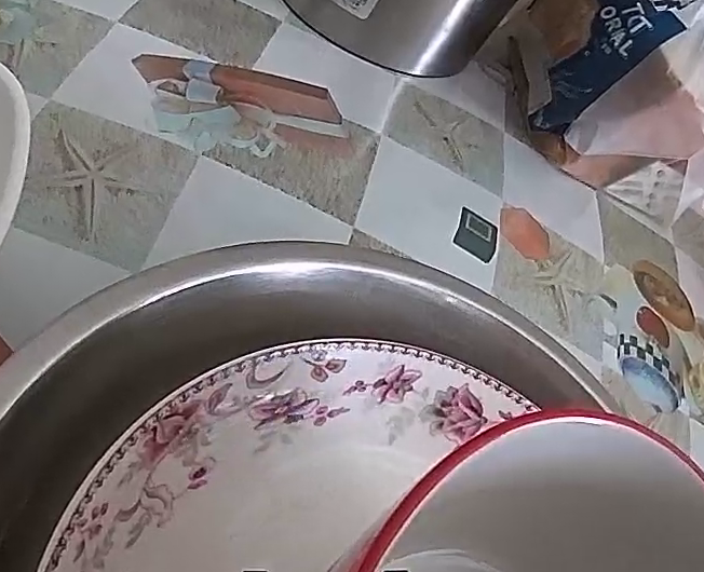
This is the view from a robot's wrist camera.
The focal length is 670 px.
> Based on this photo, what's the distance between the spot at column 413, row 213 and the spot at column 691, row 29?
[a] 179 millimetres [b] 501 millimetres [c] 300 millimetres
[a]
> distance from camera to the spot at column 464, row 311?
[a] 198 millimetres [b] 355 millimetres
[a]
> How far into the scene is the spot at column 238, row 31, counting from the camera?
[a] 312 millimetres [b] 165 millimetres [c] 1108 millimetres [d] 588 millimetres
[a]
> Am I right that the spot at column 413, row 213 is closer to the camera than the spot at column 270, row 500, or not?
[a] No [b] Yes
[a]
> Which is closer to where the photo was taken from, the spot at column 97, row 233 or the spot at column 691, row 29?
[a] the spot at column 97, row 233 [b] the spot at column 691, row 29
[a]
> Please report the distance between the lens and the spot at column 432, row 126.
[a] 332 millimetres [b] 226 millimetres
[a]
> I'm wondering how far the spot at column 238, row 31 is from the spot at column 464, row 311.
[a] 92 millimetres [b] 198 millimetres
[b]
